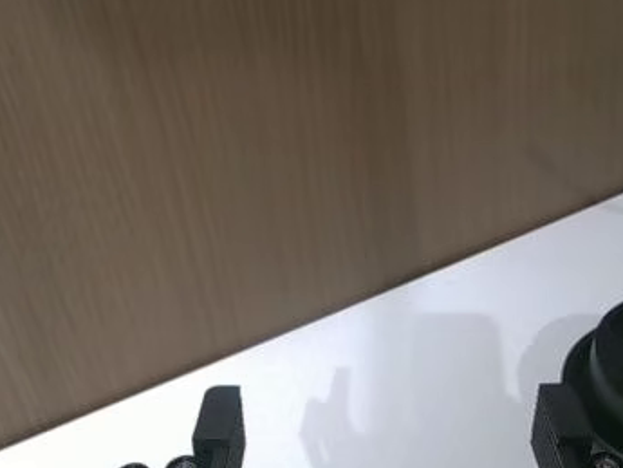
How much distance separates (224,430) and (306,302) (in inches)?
9.69

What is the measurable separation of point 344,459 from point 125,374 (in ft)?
0.430

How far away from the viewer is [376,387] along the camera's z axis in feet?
1.196

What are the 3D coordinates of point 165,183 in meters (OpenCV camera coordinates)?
(-0.071, -0.024, 0.354)

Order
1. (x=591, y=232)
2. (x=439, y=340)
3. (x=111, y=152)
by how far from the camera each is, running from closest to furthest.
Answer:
(x=111, y=152) → (x=439, y=340) → (x=591, y=232)

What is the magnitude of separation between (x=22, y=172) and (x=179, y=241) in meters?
0.081

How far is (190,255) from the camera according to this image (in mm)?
373

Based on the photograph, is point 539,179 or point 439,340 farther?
point 539,179

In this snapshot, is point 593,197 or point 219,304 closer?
point 219,304

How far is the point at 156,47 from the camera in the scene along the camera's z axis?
0.329m

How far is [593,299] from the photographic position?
1.248ft

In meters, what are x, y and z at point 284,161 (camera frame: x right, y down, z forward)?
(-0.014, -0.037, 0.375)

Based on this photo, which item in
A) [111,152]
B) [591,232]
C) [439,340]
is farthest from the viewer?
[591,232]

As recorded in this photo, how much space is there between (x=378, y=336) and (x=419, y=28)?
0.557ft

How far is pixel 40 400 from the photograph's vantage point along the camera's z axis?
37.0 cm

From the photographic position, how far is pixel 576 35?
1.375 ft

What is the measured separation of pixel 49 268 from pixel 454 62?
237 millimetres

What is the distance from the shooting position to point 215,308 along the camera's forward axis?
0.391m

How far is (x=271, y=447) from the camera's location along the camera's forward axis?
347mm

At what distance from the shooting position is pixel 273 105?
361 mm

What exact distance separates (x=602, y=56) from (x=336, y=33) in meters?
0.183

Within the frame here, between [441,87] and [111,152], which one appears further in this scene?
[441,87]

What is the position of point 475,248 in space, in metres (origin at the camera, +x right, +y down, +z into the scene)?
(0.106, 0.009, 0.451)
